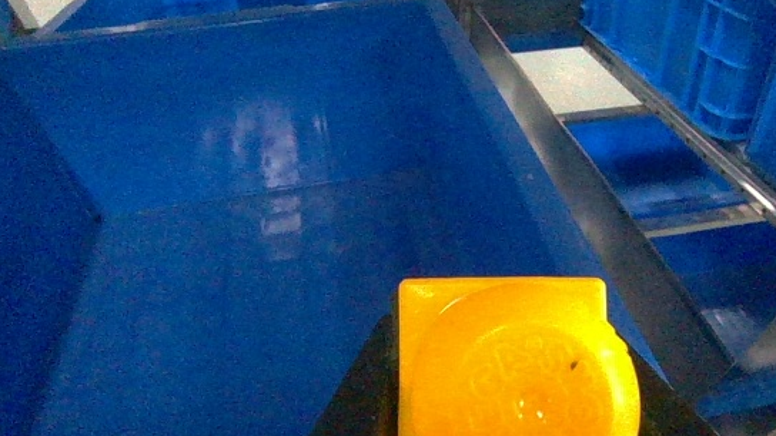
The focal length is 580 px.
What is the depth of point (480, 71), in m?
0.373
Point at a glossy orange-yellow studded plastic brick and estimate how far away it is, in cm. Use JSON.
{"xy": [517, 418], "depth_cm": 6.4}
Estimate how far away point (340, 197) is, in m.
0.538
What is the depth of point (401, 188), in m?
0.542
